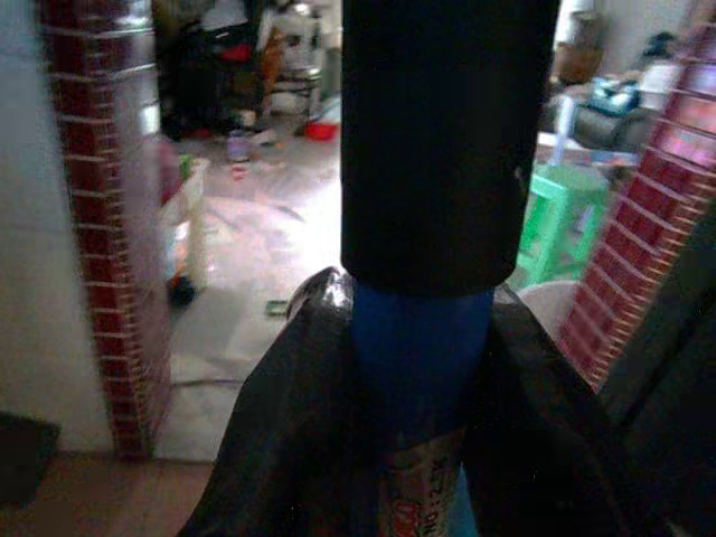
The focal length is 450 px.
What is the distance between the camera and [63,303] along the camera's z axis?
0.65 m

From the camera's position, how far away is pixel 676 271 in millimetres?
685

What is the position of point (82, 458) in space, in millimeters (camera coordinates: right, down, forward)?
(-501, 351, 826)

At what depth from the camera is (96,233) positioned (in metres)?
0.59

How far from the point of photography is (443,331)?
0.06 m

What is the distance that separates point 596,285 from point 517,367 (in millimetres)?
894

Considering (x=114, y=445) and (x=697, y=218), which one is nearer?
(x=697, y=218)

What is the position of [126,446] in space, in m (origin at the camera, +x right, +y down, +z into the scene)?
(-0.416, 0.327, 0.818)

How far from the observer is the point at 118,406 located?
2.511 ft

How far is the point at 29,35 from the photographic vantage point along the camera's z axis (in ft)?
1.55

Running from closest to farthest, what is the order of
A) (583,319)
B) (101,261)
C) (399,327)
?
(399,327) → (101,261) → (583,319)

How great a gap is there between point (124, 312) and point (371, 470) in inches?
26.61

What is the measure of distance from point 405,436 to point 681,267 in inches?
30.93

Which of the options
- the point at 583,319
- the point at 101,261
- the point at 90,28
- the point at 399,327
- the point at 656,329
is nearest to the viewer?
the point at 399,327

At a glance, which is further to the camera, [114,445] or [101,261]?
[114,445]

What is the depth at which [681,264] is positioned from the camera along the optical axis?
678 mm

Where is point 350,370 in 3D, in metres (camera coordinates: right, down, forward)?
(-0.001, 0.015, 0.064)

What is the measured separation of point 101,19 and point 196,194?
652 mm

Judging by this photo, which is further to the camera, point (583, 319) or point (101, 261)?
point (583, 319)

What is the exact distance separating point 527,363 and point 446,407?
0.01 metres

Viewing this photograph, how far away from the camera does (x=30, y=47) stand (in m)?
0.48

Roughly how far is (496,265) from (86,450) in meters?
0.99

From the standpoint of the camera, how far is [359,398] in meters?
0.07
